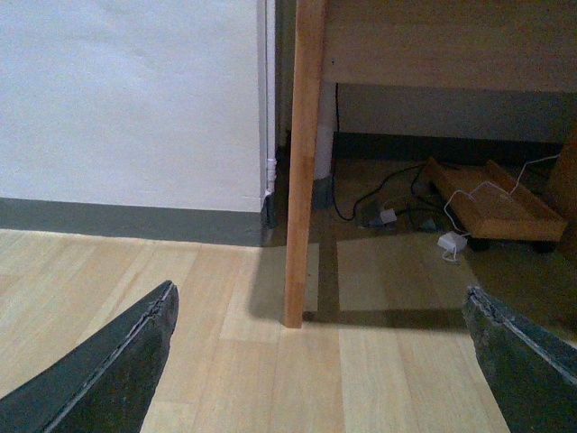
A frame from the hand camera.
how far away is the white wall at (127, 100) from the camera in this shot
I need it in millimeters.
Roughly 788 millimeters from the viewpoint.
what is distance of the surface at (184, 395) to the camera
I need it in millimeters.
It's 625 millimeters away.
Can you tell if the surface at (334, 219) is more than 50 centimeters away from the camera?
yep
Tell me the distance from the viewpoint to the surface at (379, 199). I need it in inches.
Looks like 50 inches.
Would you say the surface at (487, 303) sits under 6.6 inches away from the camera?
yep
